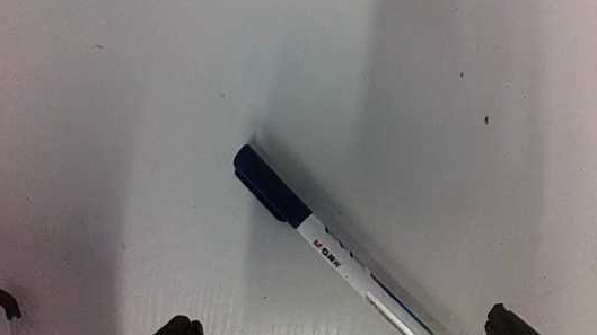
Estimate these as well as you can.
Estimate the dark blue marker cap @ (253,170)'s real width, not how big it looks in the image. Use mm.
about 13 mm
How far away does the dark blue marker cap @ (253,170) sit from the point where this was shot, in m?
about 0.167 m
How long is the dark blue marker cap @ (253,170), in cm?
about 4.1 cm
